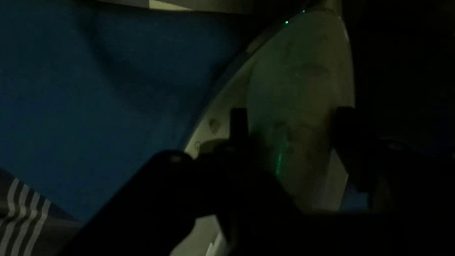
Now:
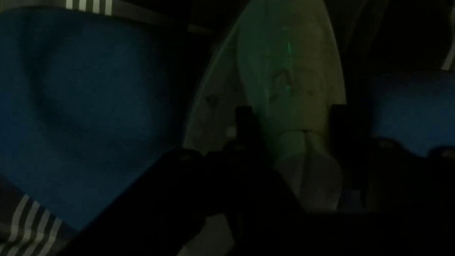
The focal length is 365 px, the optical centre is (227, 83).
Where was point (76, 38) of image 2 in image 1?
[32, 25]
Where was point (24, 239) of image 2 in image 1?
[21, 215]
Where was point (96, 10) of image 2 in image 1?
out of view
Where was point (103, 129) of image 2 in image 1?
[72, 117]
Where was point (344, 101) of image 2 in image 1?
moved
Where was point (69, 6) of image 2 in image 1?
out of view
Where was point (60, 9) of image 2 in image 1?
out of view
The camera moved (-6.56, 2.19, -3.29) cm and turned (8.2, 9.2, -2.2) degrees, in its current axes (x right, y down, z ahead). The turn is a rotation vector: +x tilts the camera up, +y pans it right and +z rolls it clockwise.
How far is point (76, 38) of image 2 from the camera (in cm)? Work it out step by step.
In image 1: (32, 25)
Lens distortion: small
Without the rotation = (32, 25) rotated by (-8.2, -9.2, 2.2) degrees = (-46, 65)
Shift in x = -46 - 76 = -122 px
Pixels from centre = -46 - 227 = -273 px
Depth = (focal length · move right - pixels from centre · move ahead) / shift = (365 · (-6.56) - (-273) · (-3.29)) / (-122) = (-2394.4 - 898.17) / (-122) = -3292.57 / (-122) = 27.0 cm
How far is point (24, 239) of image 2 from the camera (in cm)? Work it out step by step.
In image 1: (21, 215)
Lens distortion: small
Without the rotation = (21, 215) rotated by (-8.2, -9.2, 2.2) degrees = (-91, 288)
Shift in x = -91 - 24 = -115 px
Pixels from centre = -91 - 227 = -318 px
Depth = (focal length · move right - pixels from centre · move ahead) / shift = (365 · (-6.56) - (-318) · (-3.29)) / (-115) = (-2394.4 - 1046.22) / (-115) = -3440.62 / (-115) = 29.9 cm
